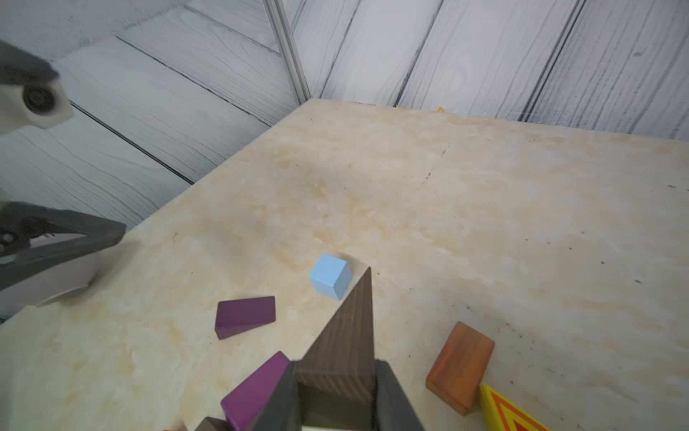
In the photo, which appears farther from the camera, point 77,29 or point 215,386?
point 77,29

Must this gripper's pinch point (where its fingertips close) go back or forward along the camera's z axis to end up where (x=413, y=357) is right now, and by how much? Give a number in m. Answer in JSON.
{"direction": "forward", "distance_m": 0.105}

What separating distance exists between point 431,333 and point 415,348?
0.063 feet

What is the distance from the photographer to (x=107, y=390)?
24.9 centimetres

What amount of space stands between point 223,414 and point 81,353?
0.222m

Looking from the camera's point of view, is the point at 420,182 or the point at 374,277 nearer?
the point at 374,277

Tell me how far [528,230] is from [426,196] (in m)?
0.110

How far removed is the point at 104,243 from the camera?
14.7cm

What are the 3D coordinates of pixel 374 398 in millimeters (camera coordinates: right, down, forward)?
(10, 44, 67)

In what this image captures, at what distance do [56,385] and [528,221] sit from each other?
0.541 metres

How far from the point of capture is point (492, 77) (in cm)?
37.4

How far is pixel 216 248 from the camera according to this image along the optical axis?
1.133ft

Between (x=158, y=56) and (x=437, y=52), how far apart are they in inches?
19.45

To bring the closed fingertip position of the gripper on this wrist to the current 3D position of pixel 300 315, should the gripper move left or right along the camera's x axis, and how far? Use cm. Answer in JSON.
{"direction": "left", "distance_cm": 4.1}

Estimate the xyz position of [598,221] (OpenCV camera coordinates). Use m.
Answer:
(0.250, -0.007, 0.233)

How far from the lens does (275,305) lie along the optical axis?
10.24 inches

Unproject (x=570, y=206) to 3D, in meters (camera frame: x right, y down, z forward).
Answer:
(0.240, -0.022, 0.251)

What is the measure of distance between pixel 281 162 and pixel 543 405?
440mm

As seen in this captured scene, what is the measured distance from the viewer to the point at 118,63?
40.3cm

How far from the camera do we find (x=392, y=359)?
20.3 centimetres

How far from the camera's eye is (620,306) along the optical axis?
18.6 centimetres

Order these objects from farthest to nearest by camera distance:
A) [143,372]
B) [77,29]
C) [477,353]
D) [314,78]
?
[314,78] → [77,29] → [143,372] → [477,353]

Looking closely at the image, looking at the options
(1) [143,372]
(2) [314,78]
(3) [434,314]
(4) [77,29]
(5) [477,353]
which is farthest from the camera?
(2) [314,78]

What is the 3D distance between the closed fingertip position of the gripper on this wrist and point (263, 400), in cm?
13.4

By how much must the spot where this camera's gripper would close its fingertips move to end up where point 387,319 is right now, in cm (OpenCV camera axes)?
(4.3, 2.8, 12.9)

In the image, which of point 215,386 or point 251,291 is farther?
point 251,291

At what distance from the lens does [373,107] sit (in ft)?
1.646
